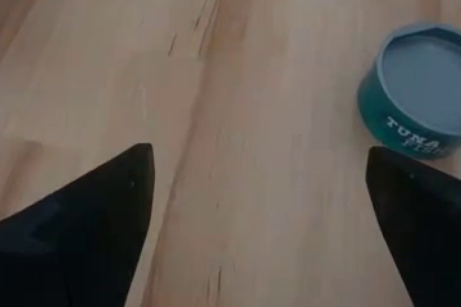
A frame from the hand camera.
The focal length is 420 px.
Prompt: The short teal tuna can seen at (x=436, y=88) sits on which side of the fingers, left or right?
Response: right

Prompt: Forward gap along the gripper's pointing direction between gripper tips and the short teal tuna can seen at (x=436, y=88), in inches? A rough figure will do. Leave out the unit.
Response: 4

